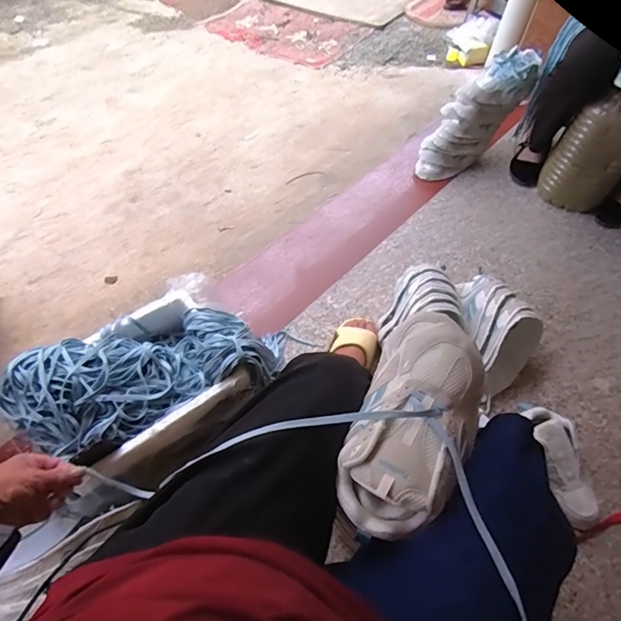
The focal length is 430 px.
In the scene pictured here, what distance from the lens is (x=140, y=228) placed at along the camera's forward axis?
1288mm

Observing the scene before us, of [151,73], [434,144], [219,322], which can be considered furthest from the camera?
[151,73]

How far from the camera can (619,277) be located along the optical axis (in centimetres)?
112.6

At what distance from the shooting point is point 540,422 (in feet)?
2.75

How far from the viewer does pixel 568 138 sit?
116.7 centimetres

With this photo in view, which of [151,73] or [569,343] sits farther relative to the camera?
[151,73]

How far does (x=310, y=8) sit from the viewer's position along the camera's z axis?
208.0 centimetres

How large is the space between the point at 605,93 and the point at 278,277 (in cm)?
90.6

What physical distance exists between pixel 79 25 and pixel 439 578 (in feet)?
8.63

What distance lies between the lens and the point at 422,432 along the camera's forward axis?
0.43 meters

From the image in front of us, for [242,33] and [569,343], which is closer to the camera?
[569,343]

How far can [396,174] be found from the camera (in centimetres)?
132.5

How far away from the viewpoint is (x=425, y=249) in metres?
1.17

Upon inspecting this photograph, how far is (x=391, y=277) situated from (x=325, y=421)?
0.72m

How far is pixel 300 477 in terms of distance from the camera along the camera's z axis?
43.9 centimetres

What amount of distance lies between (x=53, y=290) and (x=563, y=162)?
145.1 centimetres

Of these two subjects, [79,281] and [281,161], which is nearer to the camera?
[79,281]

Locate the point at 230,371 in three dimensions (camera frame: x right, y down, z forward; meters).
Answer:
(-0.147, 0.112, 0.785)

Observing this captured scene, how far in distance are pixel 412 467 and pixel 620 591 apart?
25.46 inches

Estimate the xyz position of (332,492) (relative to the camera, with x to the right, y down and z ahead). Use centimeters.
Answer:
(2.4, 19.7, 46.2)

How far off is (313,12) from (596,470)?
7.105ft

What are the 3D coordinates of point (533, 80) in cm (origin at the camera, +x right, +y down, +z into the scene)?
(61.0, -62.8, 116.8)

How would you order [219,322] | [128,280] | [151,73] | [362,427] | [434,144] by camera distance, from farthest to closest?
[151,73] → [434,144] → [128,280] → [219,322] → [362,427]
